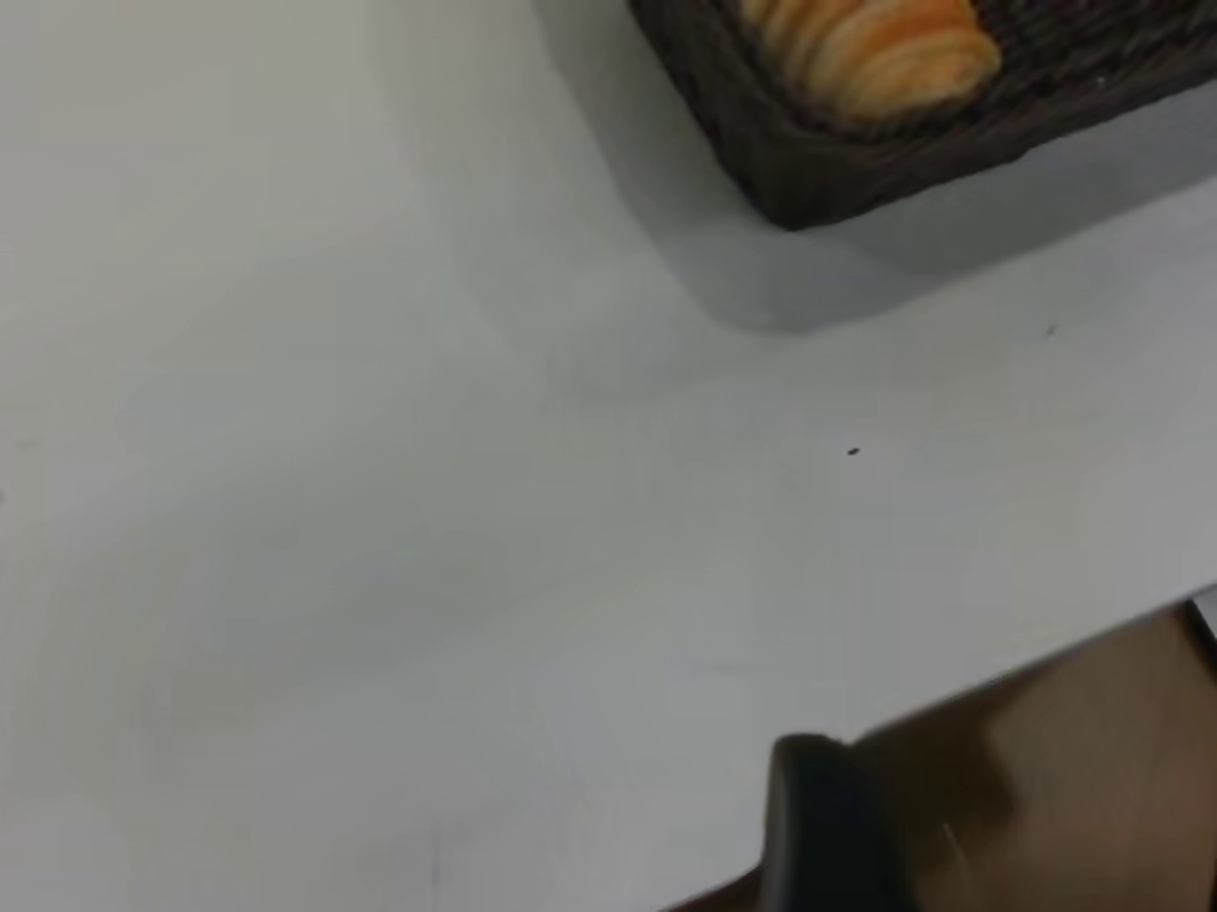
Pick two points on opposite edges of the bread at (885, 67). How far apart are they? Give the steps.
Physical size ≈ 7.1 cm
Endpoints: (765, 67), (999, 67)
Size in the image = 999 − 765 = 234 px
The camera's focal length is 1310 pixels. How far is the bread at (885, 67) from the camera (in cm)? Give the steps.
Depth = focal length × physical size ÷ size in the image = 1310 × 7.1 ÷ 234 = 39.7 cm
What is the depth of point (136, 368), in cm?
46.1
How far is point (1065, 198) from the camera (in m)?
0.487
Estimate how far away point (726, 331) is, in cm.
46.7
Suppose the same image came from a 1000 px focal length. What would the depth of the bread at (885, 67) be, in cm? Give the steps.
Depth = focal length × physical size ÷ size in the image = 1000 × 7.1 ÷ 234 = 30.3 cm
